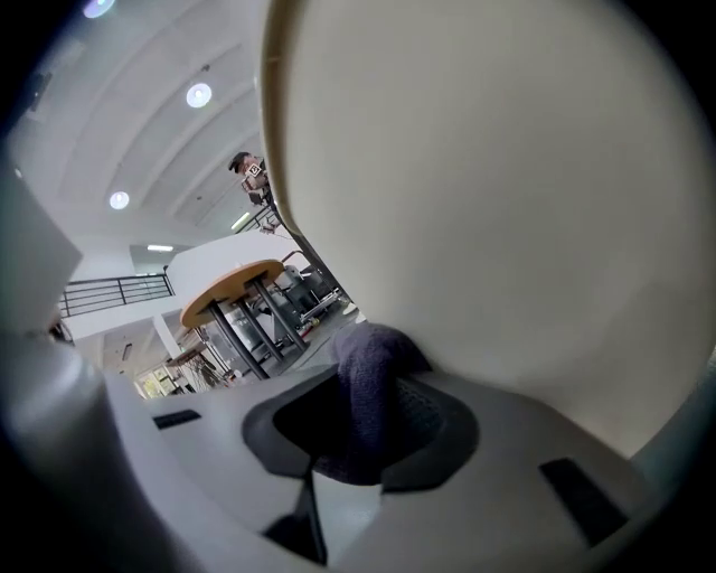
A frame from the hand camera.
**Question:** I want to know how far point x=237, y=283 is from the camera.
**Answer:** 1.07 meters

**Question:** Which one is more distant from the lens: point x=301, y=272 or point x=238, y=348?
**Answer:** point x=301, y=272

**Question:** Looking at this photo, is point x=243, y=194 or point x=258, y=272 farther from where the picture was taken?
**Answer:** point x=243, y=194

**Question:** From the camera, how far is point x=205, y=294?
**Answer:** 0.83 meters

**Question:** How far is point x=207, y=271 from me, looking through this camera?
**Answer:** 3.25 meters

